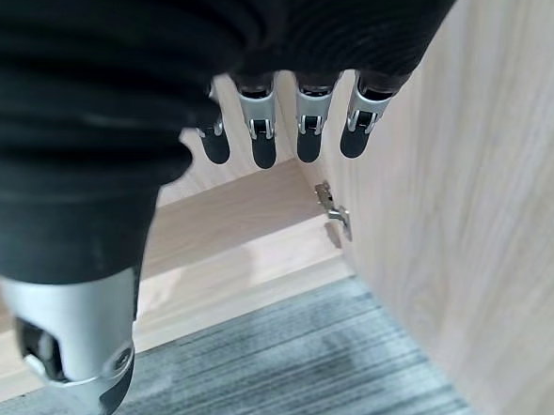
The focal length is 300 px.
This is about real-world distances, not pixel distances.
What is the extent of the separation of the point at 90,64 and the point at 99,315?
0.054 meters

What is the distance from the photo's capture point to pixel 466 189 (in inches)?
7.78

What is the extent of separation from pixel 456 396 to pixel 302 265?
0.246m

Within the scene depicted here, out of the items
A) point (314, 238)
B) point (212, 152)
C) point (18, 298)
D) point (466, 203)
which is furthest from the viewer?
point (314, 238)

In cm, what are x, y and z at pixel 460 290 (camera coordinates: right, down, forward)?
(14.6, 6.7, 24.3)

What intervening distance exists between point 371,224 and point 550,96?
0.209 metres

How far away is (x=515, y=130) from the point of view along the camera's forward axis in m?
0.157

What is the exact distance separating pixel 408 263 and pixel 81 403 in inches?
11.19

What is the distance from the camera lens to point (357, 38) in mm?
73

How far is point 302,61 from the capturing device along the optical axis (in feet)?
0.257

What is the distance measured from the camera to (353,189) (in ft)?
1.123

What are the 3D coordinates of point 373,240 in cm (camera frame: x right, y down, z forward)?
(11.1, 3.9, 34.7)

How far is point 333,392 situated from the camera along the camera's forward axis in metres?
0.365

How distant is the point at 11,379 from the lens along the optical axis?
471 mm

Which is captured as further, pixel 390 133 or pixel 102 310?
pixel 390 133

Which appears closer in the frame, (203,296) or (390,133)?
(390,133)

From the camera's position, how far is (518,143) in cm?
15.8

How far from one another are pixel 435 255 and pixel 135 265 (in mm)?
248

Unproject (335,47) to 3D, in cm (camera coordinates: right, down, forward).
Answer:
(1.4, -3.8, 7.4)

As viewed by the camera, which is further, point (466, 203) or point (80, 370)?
point (466, 203)

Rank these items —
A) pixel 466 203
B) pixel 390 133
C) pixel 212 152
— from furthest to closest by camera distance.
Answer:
pixel 390 133, pixel 466 203, pixel 212 152

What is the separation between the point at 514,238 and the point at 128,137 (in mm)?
211

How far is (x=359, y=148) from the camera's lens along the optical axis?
0.527ft
